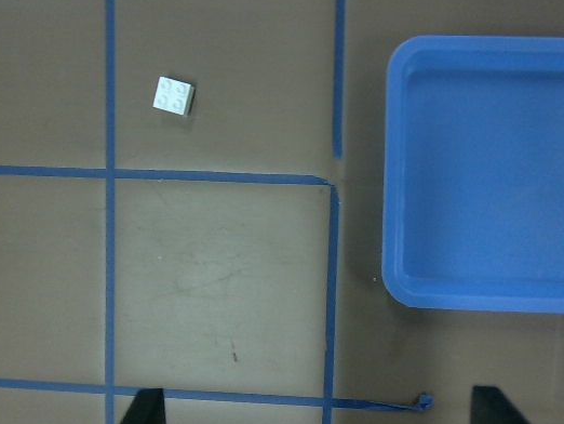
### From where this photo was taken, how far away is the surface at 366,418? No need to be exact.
55 cm.

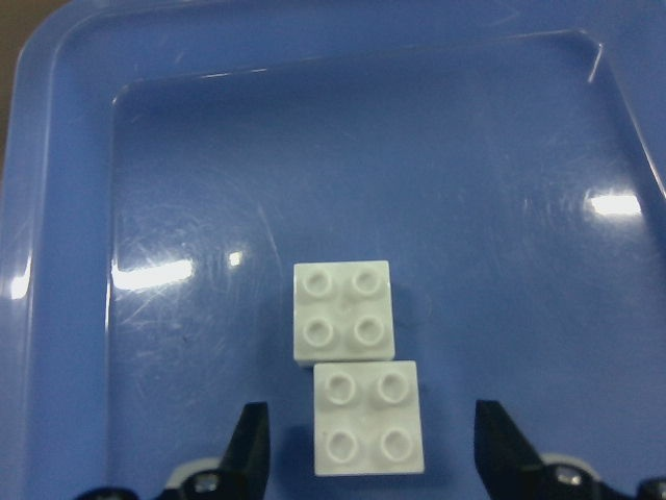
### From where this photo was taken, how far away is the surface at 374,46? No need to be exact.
21 cm.

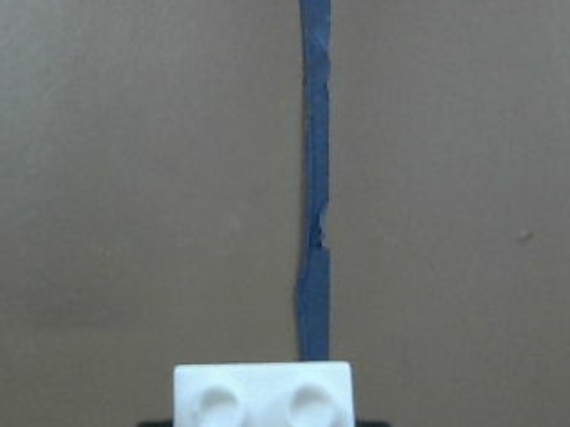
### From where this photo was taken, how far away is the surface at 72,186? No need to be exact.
22 cm.

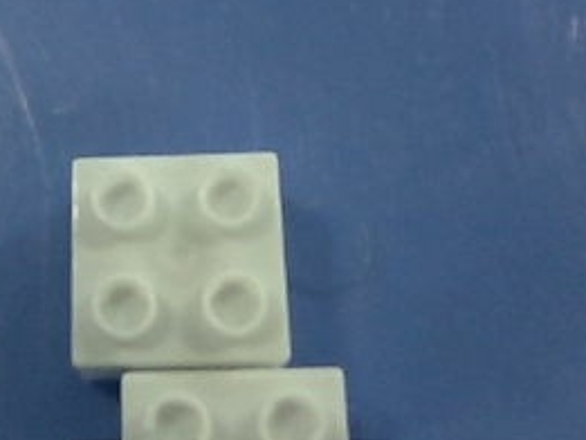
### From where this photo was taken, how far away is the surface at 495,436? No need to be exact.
17 cm.

